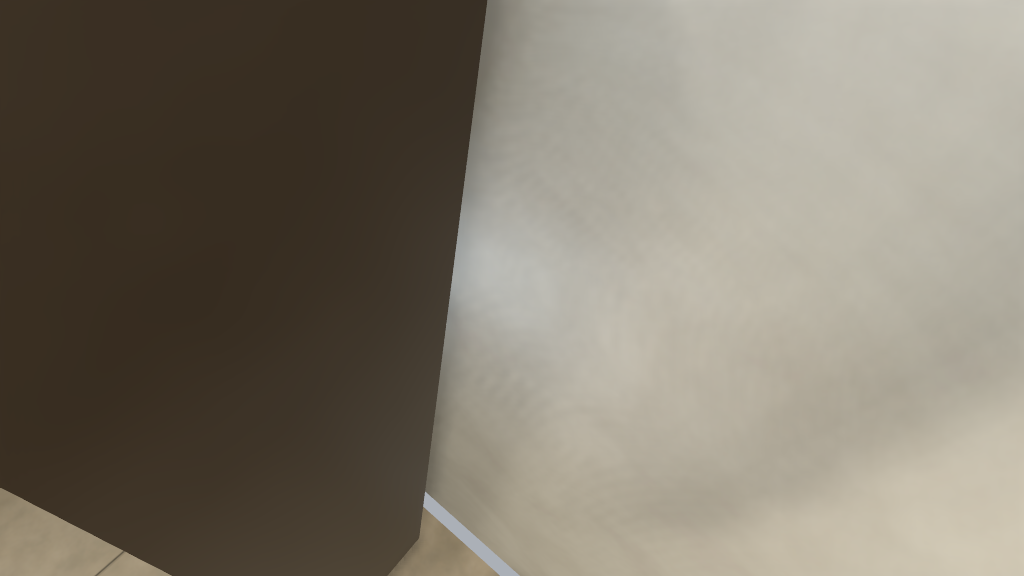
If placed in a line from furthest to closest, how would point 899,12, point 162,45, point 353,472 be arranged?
point 353,472 → point 899,12 → point 162,45

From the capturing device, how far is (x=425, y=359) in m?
1.018

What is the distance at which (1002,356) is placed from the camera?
23.32 inches

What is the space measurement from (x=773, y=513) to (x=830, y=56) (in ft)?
2.548

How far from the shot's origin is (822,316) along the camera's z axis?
27.46 inches

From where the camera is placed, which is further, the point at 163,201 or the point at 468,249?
the point at 468,249

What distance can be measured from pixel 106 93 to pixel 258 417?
1.408 feet

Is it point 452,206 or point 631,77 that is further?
point 452,206

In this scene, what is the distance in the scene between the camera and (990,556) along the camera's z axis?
763 millimetres

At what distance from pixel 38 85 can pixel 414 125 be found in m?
0.312

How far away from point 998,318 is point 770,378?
284mm

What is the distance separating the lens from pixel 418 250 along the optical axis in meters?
0.729

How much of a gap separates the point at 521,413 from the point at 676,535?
426 mm

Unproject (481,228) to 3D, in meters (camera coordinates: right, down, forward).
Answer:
(-0.053, -0.103, 1.027)

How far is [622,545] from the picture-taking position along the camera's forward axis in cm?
150.4

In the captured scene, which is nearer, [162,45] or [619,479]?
[162,45]

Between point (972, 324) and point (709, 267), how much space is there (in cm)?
27.4

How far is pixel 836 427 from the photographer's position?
79.3 centimetres

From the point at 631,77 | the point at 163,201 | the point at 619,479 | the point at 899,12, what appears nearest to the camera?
the point at 163,201

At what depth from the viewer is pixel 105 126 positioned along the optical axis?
1.034ft

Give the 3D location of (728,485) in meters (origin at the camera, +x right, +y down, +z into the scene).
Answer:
(0.380, 0.346, 1.038)

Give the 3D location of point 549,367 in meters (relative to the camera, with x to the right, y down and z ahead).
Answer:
(0.075, 0.158, 1.177)

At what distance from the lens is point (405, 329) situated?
85.5cm
